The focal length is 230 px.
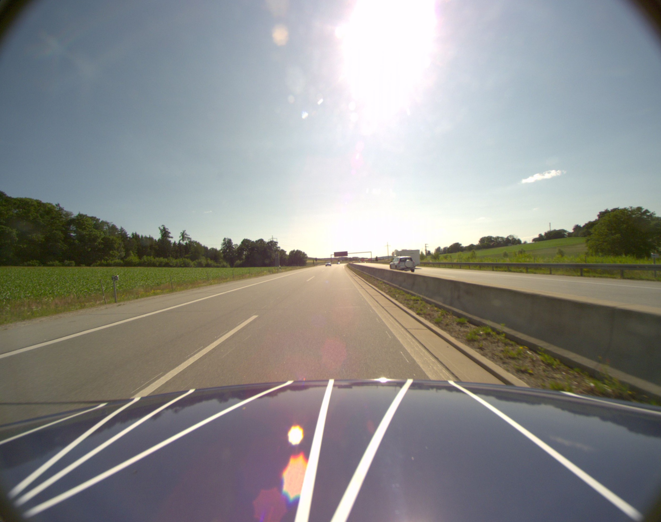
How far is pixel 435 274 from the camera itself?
21.0m

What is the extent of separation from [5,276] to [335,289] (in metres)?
63.5

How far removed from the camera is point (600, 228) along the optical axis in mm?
75255

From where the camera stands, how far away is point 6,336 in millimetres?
5905

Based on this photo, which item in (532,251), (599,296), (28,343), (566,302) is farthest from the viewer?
(532,251)

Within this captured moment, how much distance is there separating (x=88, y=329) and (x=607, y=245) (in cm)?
11525

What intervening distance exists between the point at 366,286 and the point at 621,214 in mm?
105804

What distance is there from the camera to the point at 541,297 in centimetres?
811

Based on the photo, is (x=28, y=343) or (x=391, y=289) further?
(x=391, y=289)

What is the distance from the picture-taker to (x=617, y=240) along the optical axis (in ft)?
232

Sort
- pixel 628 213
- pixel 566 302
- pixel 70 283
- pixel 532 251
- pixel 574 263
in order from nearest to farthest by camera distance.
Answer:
pixel 566 302, pixel 574 263, pixel 70 283, pixel 532 251, pixel 628 213

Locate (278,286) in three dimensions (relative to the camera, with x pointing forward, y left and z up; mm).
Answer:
(15735, 3581, -1566)

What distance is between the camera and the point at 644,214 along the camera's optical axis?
228ft

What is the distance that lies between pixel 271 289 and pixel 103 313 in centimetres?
748

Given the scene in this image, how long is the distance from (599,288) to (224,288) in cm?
1955

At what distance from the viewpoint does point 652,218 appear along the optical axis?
229 ft

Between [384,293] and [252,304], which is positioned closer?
[252,304]

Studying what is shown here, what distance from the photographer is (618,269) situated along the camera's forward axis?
12361 mm

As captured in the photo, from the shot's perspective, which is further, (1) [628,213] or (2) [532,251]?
(1) [628,213]

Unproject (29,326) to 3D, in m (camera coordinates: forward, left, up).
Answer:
(6.98, 9.09, -1.88)

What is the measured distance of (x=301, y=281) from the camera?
63.8 ft

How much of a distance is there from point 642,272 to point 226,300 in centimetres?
2007

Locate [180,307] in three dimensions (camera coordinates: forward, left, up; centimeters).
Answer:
(933, 607, -175)
